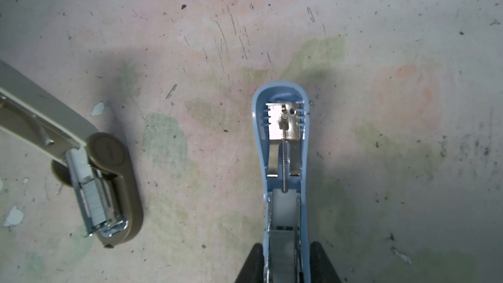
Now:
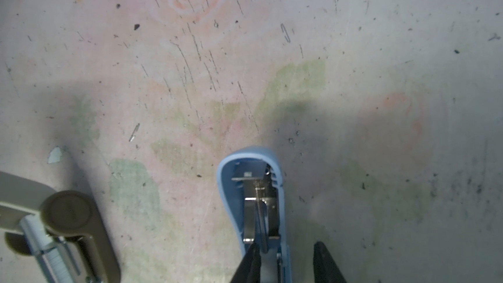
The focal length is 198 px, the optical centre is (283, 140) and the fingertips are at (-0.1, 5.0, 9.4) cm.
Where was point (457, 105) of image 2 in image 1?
[464, 77]
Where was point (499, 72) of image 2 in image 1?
[501, 51]
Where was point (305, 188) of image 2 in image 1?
[322, 144]
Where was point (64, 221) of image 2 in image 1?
[103, 156]
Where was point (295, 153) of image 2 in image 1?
[315, 113]
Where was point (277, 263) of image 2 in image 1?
[296, 201]
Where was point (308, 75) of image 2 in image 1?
[329, 49]
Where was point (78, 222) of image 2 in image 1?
[114, 161]
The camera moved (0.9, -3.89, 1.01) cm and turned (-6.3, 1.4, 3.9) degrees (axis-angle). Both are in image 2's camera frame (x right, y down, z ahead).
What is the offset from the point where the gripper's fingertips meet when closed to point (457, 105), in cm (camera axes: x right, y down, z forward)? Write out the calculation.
In image 1: (464, 77)
Lens distortion: small
Corrected for the turn = (464, 77) rotated by (6.3, -1.4, -3.9) degrees = (458, 41)
Disparity in y = 41 - 105 = -64 px
Pixels from centre = 41 - 140 = -99 px
Depth = (focal length * move down - pixels from centre * move ahead) / disparity = (198 * (-3.89) - (-99) * 1.01) / (-64) = (-770.22 - (-99.99)) / (-64) = -670.23 / (-64) = 10.5 cm
Right of the camera = (x - centre x) * depth / focal length = (457 - 283) * 10.5 / 198 = 9.2 cm
Down from the camera = (y - centre y) * depth / focal length = (105 - 140) * 10.5 / 198 = -1.9 cm
Offset = (right, down, depth) - fingertips = (9.2, -1.9, 10.5) - (-0.1, 5.0, 9.4) = (9.3, -6.9, 1.1) cm
Between the fingers? no
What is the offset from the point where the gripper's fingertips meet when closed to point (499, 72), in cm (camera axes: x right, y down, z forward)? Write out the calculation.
In image 1: (501, 51)
Lens distortion: small
Corrected for the turn = (501, 51) rotated by (6.3, -1.4, -3.9) degrees = (496, 11)
Disparity in y = 11 - 72 = -61 px
Pixels from centre = 11 - 140 = -129 px
Depth = (focal length * move down - pixels from centre * move ahead) / disparity = (198 * (-3.89) - (-129) * 1.01) / (-61) = (-770.22 - (-130.29)) / (-61) = -639.93 / (-61) = 10.5 cm
Right of the camera = (x - centre x) * depth / focal length = (499 - 283) * 10.5 / 198 = 11.5 cm
Down from the camera = (y - centre y) * depth / focal length = (72 - 140) * 10.5 / 198 = -3.6 cm
Offset = (right, down, depth) - fingertips = (11.5, -3.6, 10.5) - (-0.1, 5.0, 9.4) = (11.6, -8.6, 1.1) cm
Between the fingers? no
